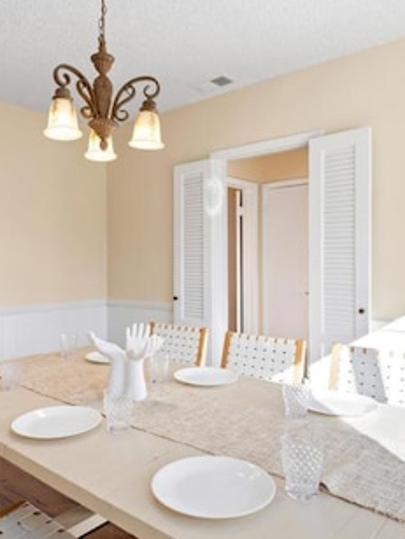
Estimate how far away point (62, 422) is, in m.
1.501
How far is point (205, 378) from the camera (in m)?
1.985
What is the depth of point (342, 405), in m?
1.608
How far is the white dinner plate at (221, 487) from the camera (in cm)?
110.9
